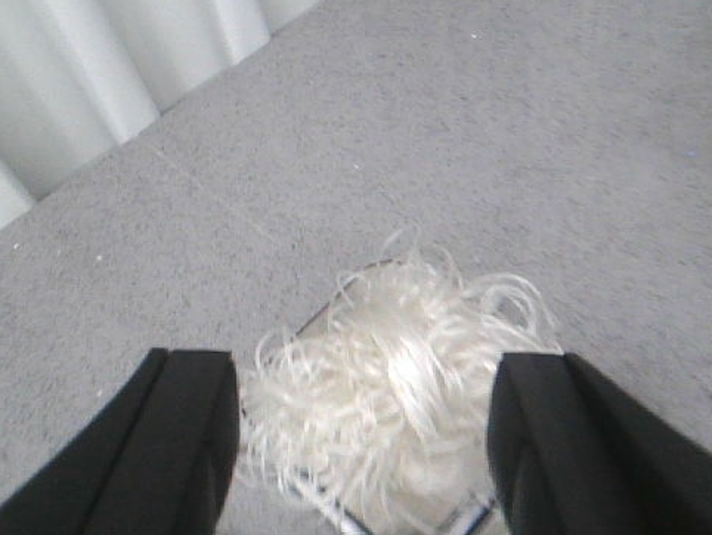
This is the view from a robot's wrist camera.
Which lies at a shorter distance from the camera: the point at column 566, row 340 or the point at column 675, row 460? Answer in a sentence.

It looks like the point at column 675, row 460 is nearer.

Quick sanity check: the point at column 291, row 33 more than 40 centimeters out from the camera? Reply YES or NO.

YES

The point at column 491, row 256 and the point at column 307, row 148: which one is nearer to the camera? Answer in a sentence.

I'd say the point at column 491, row 256.

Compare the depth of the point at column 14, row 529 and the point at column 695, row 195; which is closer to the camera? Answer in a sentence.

It looks like the point at column 14, row 529 is nearer.

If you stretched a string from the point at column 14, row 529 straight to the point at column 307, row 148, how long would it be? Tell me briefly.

Best guess: 53.5 centimeters.

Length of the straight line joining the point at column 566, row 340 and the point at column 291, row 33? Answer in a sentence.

My estimate is 42.0 centimeters.

